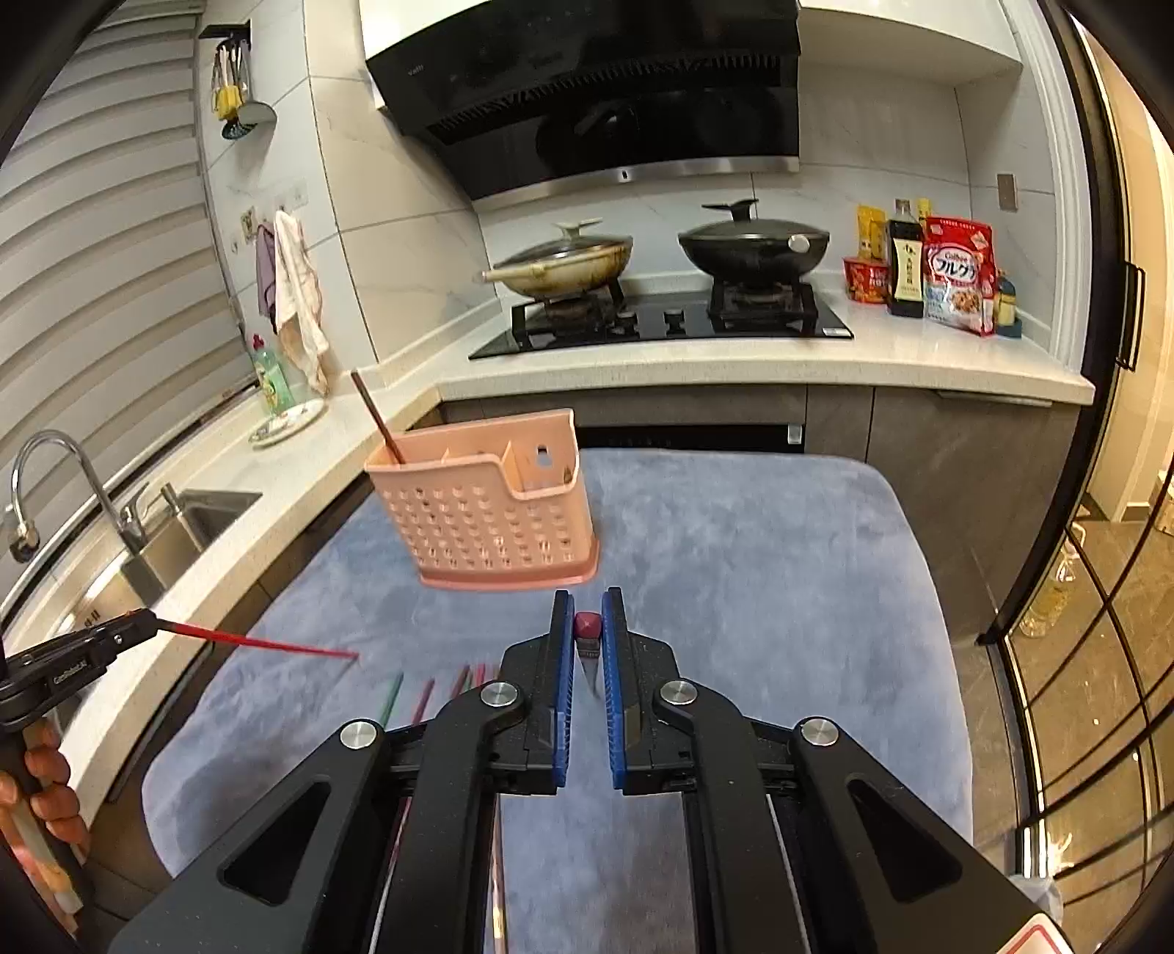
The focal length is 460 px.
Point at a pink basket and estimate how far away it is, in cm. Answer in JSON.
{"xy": [486, 501], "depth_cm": 36.9}
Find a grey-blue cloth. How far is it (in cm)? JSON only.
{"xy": [784, 581], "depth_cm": 37.0}
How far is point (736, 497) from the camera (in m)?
0.478
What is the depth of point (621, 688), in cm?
7.6
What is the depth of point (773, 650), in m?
0.317
